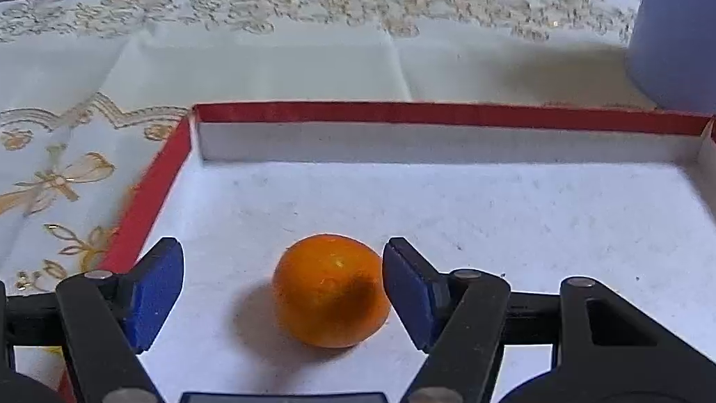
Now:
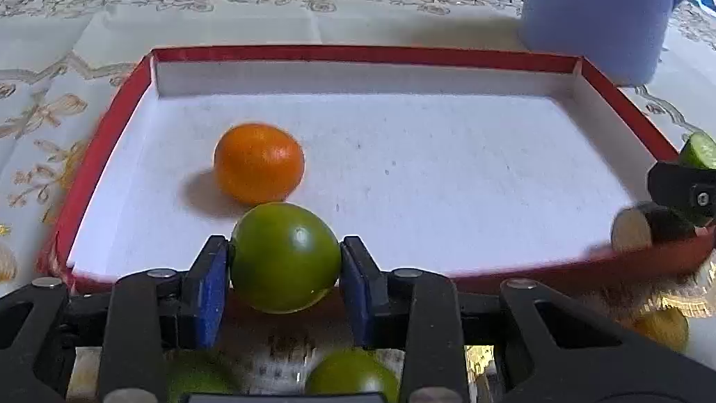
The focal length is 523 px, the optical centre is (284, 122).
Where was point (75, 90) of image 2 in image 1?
[100, 146]
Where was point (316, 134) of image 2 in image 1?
[404, 227]
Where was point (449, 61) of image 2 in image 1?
[567, 124]
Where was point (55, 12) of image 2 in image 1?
[88, 30]
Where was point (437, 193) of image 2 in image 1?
hidden
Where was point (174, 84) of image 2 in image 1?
[222, 148]
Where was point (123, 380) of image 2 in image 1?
on the gripper
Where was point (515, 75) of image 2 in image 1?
[640, 139]
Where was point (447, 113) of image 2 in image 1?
[564, 193]
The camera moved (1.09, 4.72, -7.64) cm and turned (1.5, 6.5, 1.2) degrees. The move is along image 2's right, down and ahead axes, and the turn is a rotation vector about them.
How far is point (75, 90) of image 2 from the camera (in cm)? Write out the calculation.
Match in image 1: (100, 146)
Lens distortion: too large to triangulate
Depth ≈ 35.2 cm
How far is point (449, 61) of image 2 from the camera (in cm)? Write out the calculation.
Match in image 1: (567, 124)
Lens distortion: too large to triangulate
Depth ≈ 34.6 cm
